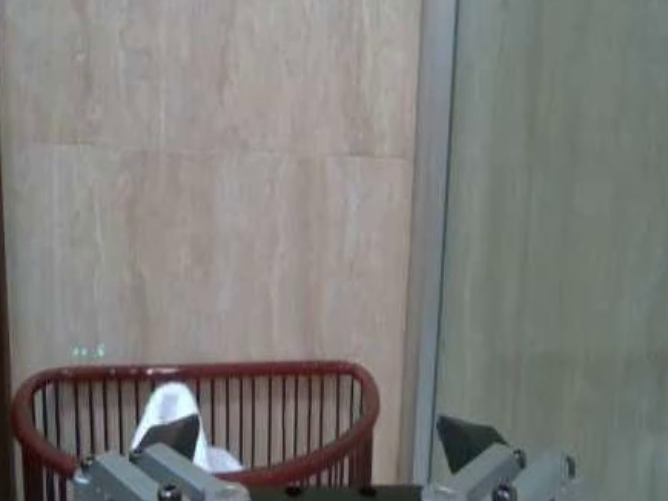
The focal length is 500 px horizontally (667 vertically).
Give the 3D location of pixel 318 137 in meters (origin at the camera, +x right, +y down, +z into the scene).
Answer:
(-0.019, -0.106, 0.627)

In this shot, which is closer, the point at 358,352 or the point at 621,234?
the point at 621,234

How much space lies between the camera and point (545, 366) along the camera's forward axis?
469mm

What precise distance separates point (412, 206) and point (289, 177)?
0.161 meters

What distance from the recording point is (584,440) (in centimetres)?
42.4

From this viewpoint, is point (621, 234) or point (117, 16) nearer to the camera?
point (621, 234)

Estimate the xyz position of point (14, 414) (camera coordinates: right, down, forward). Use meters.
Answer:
(-0.324, 0.124, 0.477)

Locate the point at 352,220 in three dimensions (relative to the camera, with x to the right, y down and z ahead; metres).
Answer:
(0.023, -0.029, 0.647)

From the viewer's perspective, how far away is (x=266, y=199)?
0.617 metres

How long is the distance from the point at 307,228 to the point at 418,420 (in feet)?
0.742

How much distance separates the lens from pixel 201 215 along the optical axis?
1.961 ft

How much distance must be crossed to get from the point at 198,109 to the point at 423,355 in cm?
35.2

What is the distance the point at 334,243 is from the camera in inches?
25.33

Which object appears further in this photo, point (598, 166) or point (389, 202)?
point (389, 202)

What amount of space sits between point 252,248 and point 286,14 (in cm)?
21.6

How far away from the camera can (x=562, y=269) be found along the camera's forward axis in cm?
45.3

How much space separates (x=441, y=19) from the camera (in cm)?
61.3

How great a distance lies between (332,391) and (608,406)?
32.1cm

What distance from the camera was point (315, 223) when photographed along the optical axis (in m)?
0.635

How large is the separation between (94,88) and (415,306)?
43.1 cm

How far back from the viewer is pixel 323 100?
0.625 m
